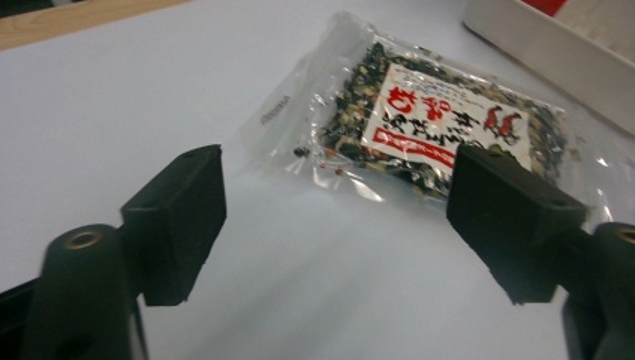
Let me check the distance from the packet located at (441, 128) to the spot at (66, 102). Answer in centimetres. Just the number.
26.2
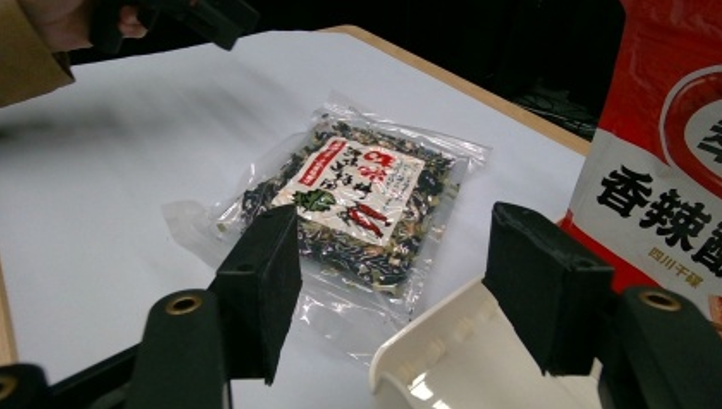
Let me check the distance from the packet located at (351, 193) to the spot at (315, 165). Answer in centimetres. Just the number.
4.7
